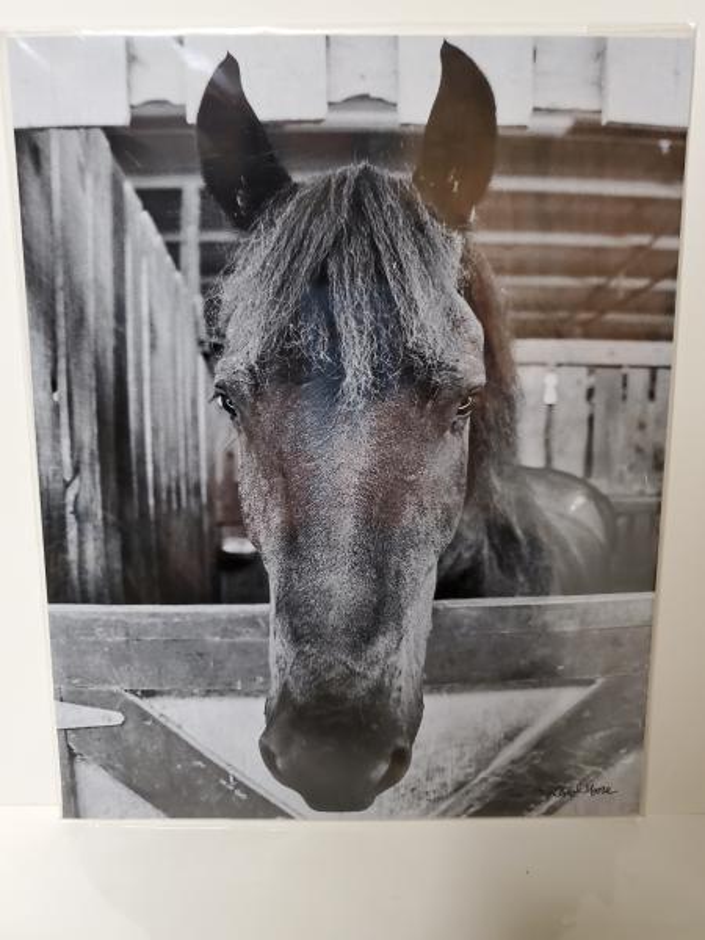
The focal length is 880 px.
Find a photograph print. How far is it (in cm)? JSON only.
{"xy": [348, 414], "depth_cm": 28.9}
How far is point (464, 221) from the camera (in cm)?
28.9
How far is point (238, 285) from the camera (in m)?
0.292
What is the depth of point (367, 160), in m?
0.287
